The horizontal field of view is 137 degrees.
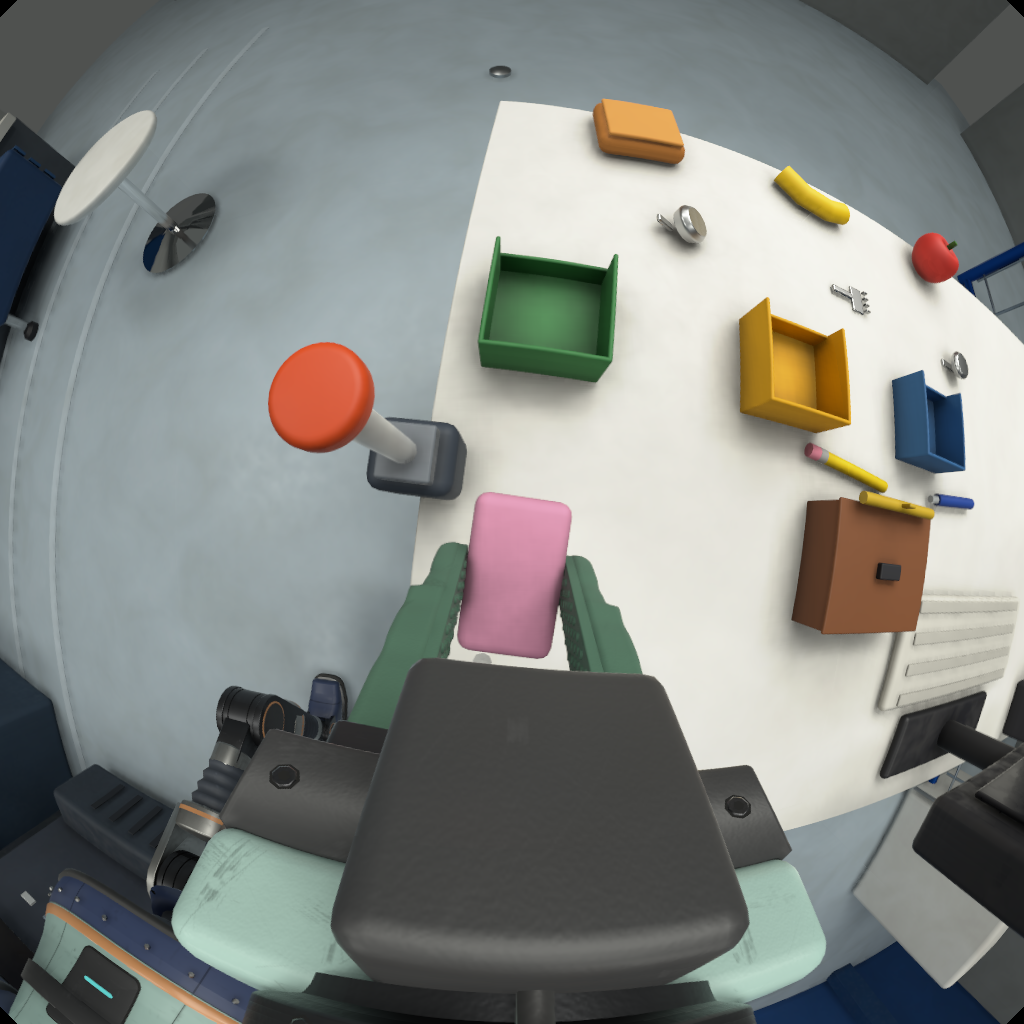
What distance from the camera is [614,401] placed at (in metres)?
0.351

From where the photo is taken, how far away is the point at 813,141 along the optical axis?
3.708ft

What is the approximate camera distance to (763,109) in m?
1.124

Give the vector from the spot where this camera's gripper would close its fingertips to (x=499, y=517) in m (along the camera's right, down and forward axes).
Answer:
(-0.005, -0.020, -0.015)

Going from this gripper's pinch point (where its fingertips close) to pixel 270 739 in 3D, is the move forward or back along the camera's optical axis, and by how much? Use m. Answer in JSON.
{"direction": "back", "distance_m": 0.115}

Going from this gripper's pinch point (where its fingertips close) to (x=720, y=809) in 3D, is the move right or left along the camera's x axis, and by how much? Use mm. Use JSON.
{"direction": "right", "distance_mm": 31}

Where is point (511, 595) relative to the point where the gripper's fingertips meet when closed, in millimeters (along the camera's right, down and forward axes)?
(-1, 8, -15)

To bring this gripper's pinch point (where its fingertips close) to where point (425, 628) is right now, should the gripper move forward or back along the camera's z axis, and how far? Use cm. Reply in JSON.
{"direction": "back", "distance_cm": 6.2}

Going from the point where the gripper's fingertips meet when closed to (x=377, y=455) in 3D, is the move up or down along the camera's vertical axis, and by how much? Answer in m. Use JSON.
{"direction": "up", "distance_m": 0.057}

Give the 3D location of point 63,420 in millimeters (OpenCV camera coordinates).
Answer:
(-1839, -375, 1037)

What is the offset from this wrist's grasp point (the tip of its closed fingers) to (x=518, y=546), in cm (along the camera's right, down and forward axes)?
(0.2, -1.0, -1.5)

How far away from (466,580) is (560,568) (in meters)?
0.034

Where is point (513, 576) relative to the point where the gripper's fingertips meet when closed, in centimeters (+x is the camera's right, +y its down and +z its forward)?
(0.0, 0.1, -1.5)

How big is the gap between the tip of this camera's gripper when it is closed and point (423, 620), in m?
0.063

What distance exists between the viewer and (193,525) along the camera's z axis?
1064mm

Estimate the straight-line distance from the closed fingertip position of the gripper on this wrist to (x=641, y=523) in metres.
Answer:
0.215

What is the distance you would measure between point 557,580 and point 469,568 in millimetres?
32

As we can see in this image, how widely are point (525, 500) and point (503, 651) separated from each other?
0.184 ft

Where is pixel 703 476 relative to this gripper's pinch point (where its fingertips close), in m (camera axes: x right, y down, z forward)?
(0.169, -0.054, 0.186)

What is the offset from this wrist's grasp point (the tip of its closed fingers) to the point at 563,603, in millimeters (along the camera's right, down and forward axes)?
(17, 10, -21)
